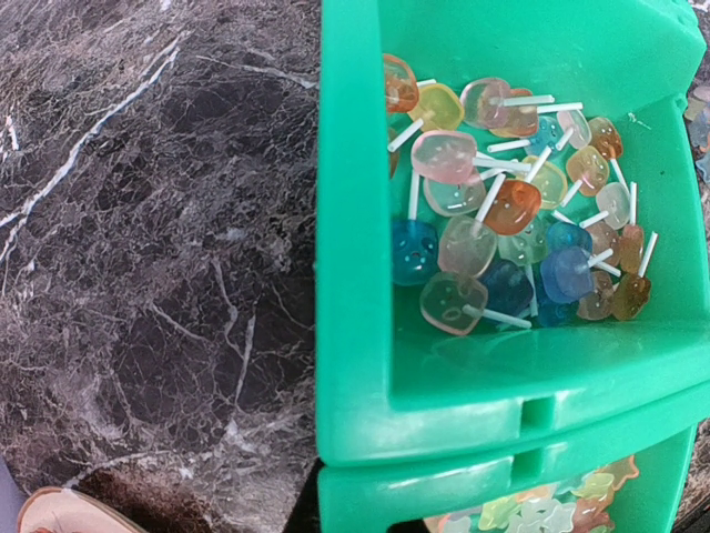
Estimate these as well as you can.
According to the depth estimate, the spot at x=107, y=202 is 184 millimeters from the camera.
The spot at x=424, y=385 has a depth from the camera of 65 millimeters.
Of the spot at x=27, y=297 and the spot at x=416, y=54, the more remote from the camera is the spot at x=27, y=297.
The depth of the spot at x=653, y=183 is 131 millimeters.
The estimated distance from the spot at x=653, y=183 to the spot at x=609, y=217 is 29 millimeters.
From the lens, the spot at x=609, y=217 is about 141 millimeters away.
